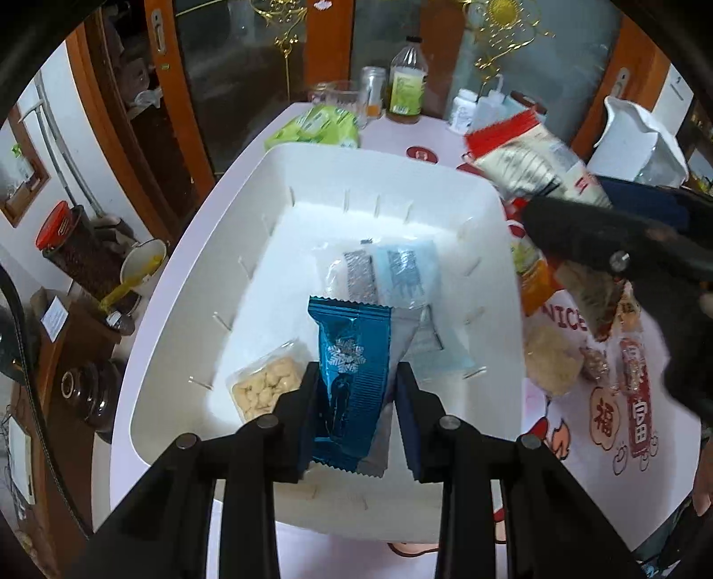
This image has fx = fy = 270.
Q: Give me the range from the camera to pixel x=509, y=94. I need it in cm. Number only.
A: 37.5
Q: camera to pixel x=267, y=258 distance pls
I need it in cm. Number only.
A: 28.4
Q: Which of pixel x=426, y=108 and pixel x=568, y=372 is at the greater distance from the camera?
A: pixel x=426, y=108
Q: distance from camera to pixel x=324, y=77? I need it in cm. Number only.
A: 45.3
